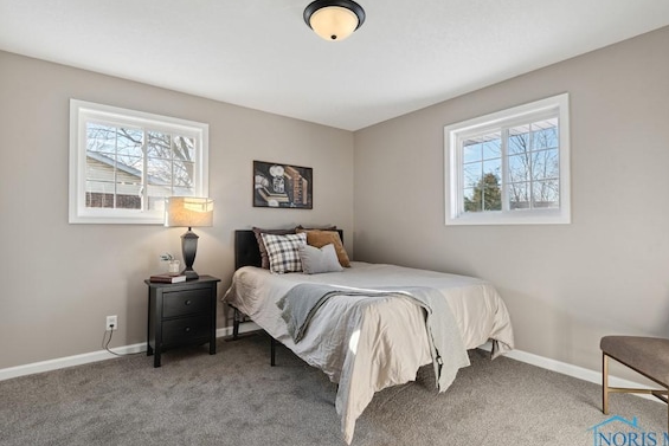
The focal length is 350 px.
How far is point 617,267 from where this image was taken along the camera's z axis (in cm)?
242

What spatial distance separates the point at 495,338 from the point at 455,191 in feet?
4.84

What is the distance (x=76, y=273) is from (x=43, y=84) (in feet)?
5.01

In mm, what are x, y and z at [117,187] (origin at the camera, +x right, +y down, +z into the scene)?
(-1946, -320, 3165)

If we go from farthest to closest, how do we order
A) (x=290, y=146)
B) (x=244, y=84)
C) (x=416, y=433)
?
(x=290, y=146)
(x=244, y=84)
(x=416, y=433)

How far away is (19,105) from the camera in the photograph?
2.69 metres

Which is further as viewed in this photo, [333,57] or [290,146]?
[290,146]

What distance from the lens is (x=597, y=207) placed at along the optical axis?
8.22 ft

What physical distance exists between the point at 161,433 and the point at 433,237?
2.83 meters

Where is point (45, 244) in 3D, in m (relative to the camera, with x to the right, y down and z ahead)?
(-2.27, 0.17, 2.78)

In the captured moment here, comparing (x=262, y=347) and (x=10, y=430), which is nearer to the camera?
(x=10, y=430)

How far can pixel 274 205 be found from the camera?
4014 millimetres

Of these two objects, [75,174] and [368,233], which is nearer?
[75,174]

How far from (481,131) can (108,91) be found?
11.2ft

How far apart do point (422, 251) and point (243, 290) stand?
1.90m

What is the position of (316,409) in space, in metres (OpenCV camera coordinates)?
(-0.11, 1.14, 2.14)

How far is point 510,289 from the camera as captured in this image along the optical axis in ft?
9.87

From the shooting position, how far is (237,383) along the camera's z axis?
252 centimetres

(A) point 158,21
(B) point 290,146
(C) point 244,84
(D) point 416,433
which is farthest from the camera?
(B) point 290,146

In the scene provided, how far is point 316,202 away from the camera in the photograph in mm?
4381

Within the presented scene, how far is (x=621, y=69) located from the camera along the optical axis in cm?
241

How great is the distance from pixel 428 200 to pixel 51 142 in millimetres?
3416

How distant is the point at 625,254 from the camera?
7.80ft
